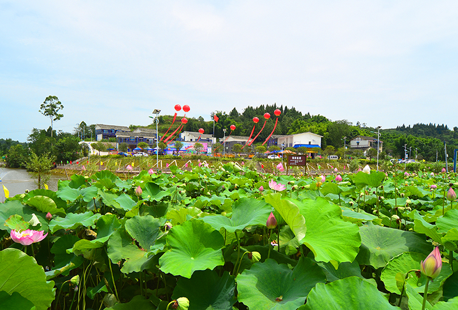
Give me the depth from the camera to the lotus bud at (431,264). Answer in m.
approx. 1.33 m
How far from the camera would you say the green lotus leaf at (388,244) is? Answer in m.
approx. 1.56 m
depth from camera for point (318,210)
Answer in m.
approx. 1.51 m
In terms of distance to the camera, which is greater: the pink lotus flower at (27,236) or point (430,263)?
the pink lotus flower at (27,236)
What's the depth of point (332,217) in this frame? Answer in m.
approx. 1.50 m
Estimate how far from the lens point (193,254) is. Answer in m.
approx. 1.48 m
